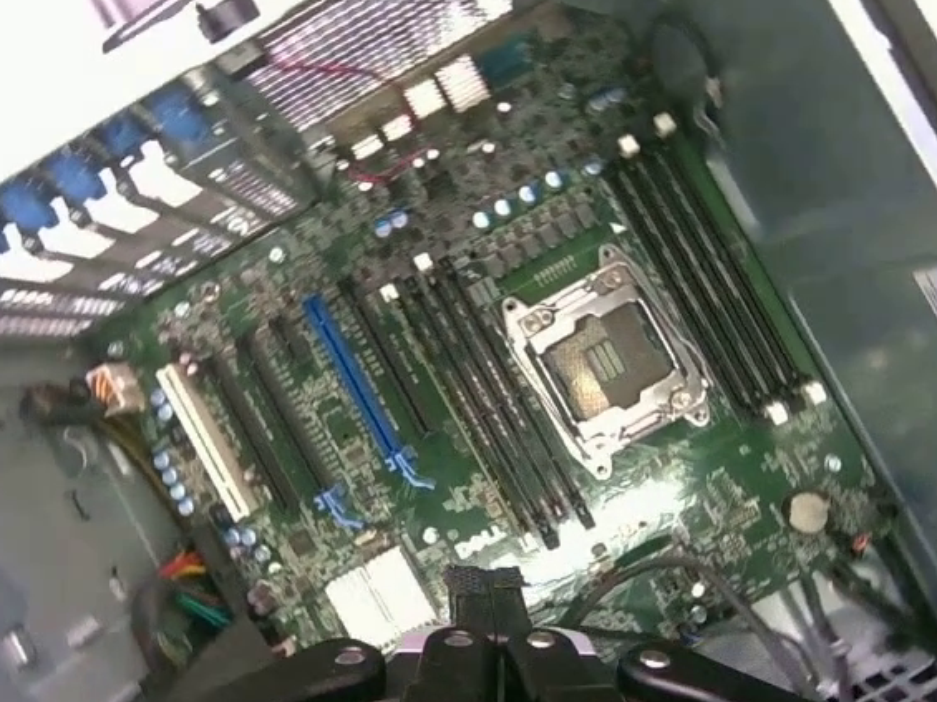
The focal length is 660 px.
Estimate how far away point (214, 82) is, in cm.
22.6
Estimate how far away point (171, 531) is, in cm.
33.4
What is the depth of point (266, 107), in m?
0.264
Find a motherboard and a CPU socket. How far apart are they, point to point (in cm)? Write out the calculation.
Motherboard: at (518, 352), depth ≈ 33.2 cm
CPU socket: at (611, 365), depth ≈ 32.9 cm
Difference across the image ≈ 4.7 cm
Depth difference = 33.2 - 32.9 = 0.3 cm
Straight-line distance = √(difference across the image² + depth difference²) = √(4.7² + 0.3²) = 4.7 cm
